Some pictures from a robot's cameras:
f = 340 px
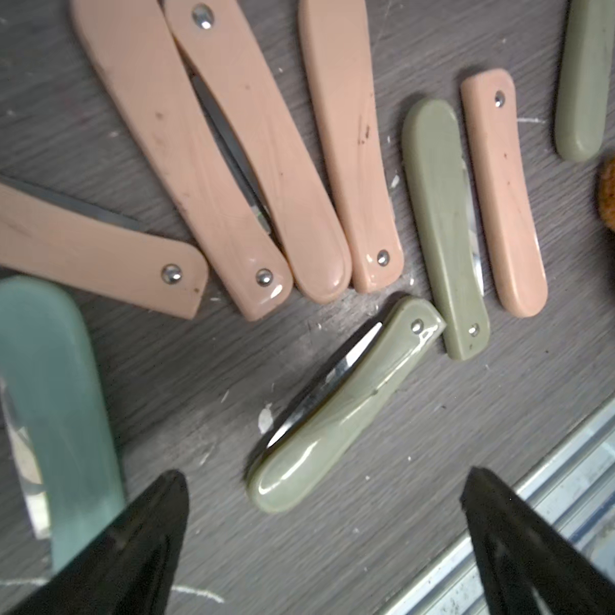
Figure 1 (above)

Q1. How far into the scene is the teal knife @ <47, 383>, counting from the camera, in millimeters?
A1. 97 millimetres.

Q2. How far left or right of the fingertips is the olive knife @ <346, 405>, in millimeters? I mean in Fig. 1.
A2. Right: 11 millimetres.

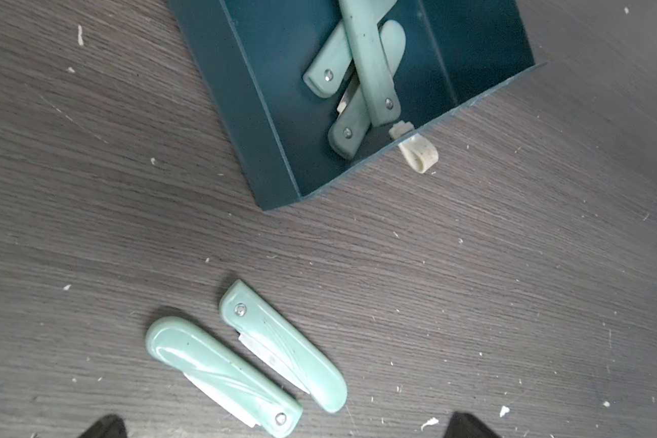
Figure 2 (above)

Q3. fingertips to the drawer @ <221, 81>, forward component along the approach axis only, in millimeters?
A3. 122 millimetres.

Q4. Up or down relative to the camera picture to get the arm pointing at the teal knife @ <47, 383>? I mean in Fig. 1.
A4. Up.

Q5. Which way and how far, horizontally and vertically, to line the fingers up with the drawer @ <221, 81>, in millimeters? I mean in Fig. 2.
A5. Left: 29 millimetres; up: 79 millimetres.

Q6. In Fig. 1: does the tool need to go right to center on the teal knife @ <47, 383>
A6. No.

